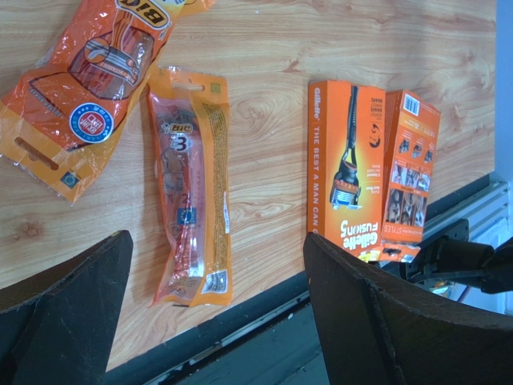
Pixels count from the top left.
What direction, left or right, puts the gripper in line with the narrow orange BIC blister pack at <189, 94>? Left
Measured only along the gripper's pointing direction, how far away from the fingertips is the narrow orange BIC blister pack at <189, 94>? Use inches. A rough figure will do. About 6 in
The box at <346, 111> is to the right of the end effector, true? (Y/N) Y
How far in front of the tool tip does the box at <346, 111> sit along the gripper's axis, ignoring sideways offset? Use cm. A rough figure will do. About 20 cm
